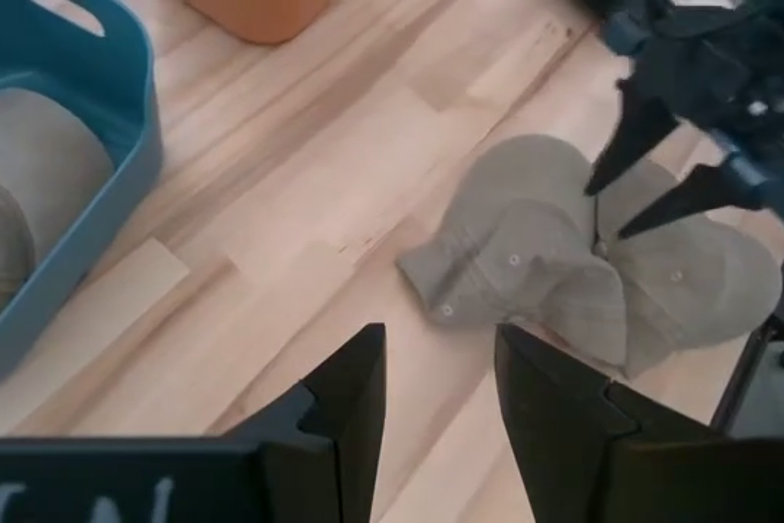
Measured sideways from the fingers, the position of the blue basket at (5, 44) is 12 inches to the left.
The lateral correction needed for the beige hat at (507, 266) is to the right.
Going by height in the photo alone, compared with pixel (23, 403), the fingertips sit higher.
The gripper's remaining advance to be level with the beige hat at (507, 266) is 9 inches.
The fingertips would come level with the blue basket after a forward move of 11 inches.
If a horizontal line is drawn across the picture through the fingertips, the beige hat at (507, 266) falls above it.
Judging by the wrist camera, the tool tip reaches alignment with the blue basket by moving up.
